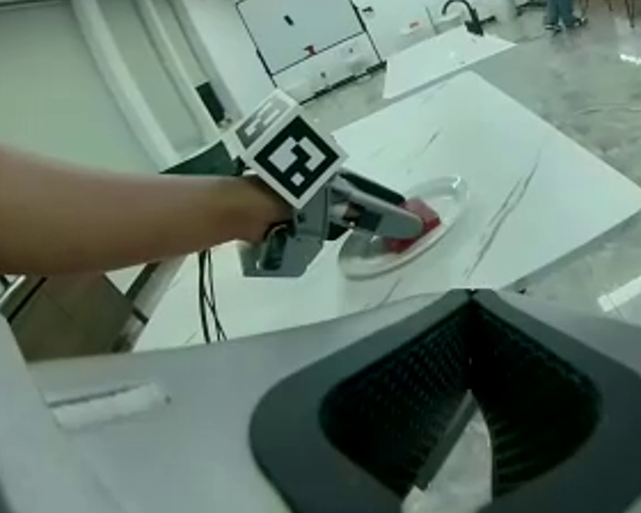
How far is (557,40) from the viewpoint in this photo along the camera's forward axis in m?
2.431

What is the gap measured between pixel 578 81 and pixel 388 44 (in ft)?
11.591

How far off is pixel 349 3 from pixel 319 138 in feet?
12.316

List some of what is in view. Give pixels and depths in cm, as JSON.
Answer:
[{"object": "meat", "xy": [426, 214], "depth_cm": 37.8}]

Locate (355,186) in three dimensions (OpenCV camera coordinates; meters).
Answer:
(0.037, -0.076, 0.392)

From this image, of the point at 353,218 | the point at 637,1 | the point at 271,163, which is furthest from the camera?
the point at 637,1

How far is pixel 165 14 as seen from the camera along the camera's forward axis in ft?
13.865

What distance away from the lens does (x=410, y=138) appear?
622 millimetres

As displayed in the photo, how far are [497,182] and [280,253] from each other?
25.9 centimetres

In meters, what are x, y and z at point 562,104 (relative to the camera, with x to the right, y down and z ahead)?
(1.495, -0.908, 1.674)

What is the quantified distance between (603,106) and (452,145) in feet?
5.772

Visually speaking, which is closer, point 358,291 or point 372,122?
point 358,291

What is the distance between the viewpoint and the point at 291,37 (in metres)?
3.495

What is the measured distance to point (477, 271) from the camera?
31.1 cm

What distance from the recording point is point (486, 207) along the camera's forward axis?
1.176ft

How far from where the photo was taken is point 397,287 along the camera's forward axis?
0.367 metres

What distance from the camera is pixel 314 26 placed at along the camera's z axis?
3350mm

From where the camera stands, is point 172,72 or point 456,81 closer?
point 456,81
